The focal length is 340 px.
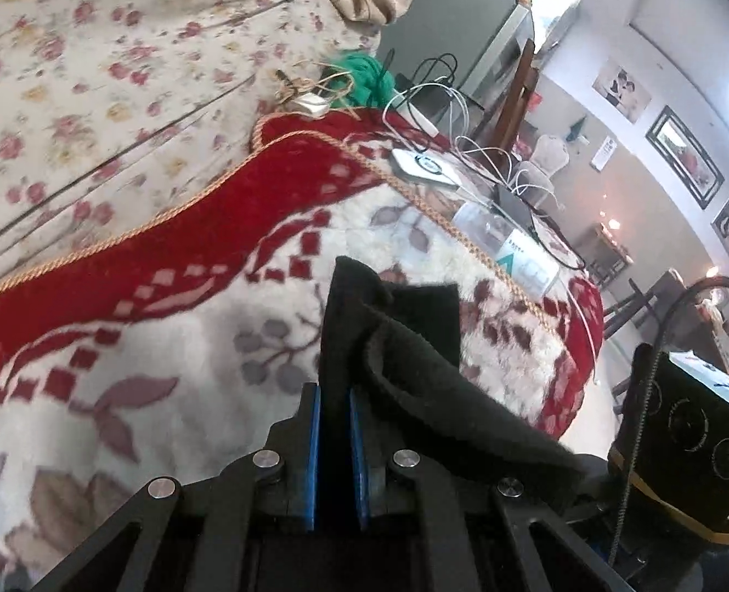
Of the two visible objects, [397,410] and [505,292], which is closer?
[397,410]

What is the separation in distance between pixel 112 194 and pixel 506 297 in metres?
0.42

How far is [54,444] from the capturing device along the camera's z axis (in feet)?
0.41

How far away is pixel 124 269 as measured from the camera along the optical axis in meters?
0.27

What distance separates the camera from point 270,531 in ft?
0.20

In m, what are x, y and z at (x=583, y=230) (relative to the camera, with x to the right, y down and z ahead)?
(3.098, -0.950, 3.969)

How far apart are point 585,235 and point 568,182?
2.558 ft

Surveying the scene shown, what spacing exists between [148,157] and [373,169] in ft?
0.83

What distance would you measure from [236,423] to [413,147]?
1.410ft

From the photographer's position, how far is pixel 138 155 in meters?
0.27

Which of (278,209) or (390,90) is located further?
(390,90)

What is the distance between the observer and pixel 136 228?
0.30 meters

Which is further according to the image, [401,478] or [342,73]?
[342,73]

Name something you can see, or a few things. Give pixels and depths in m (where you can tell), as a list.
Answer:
- pants [391,339]: 0.125 m
- power bank [427,168]: 0.430 m
- floral bedsheet [62,66]

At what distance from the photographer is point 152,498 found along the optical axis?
0.178 ft

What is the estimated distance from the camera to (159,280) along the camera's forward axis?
0.28 meters

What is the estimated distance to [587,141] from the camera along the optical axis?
12.207 feet

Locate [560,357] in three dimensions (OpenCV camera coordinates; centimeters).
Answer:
(21.4, 6.3, 31.8)
